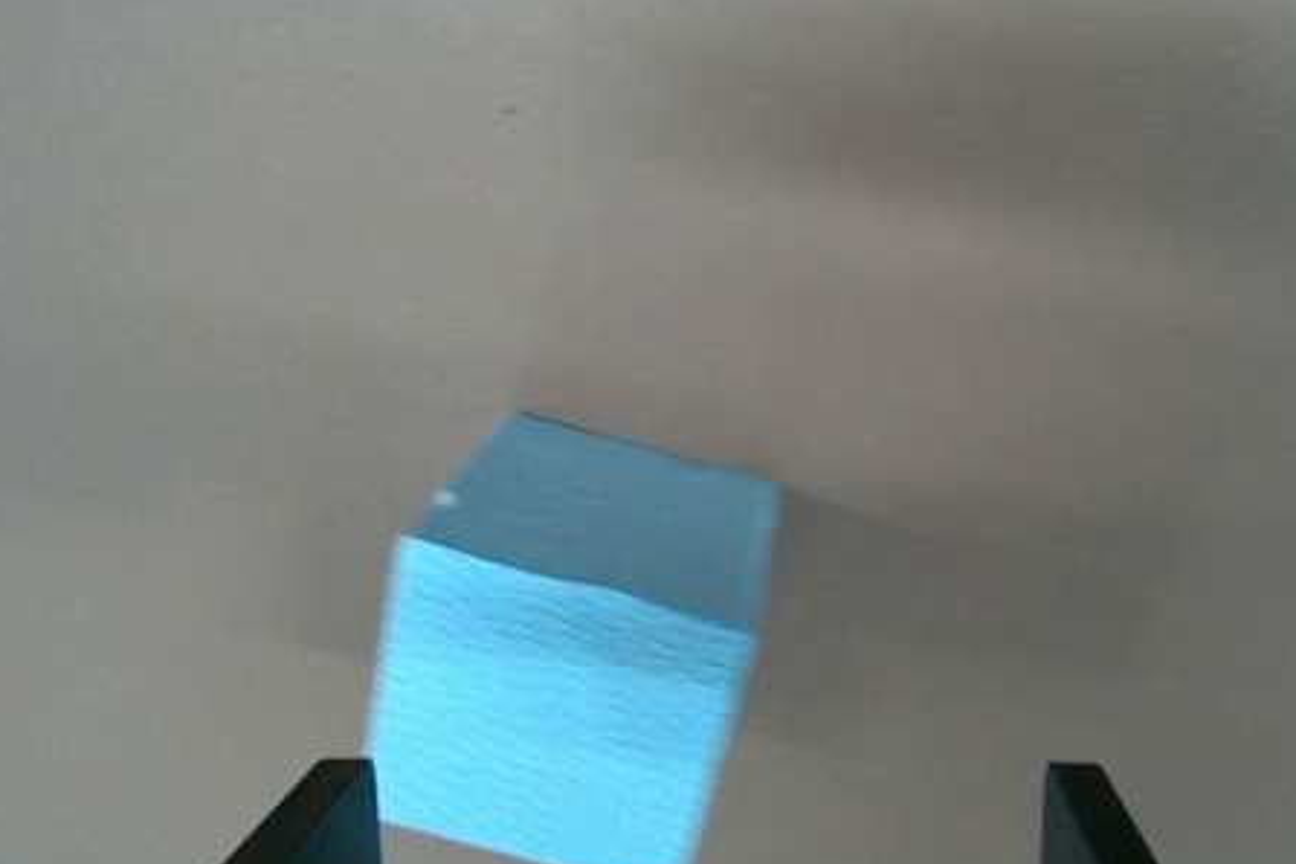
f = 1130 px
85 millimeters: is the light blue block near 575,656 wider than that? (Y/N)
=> N
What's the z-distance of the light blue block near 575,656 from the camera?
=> 183 millimeters
